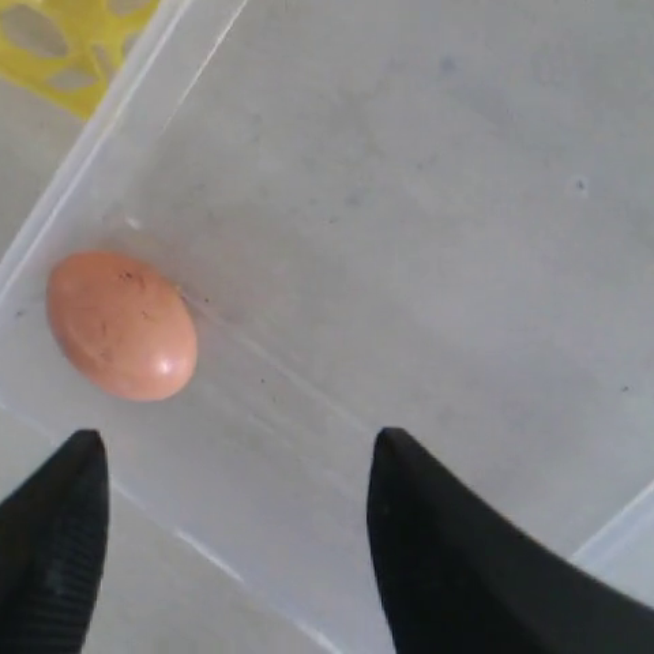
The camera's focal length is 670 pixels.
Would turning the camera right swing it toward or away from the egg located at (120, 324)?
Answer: away from
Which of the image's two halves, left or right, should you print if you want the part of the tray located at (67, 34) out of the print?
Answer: right
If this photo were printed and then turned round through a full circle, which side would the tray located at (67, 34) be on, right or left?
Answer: left
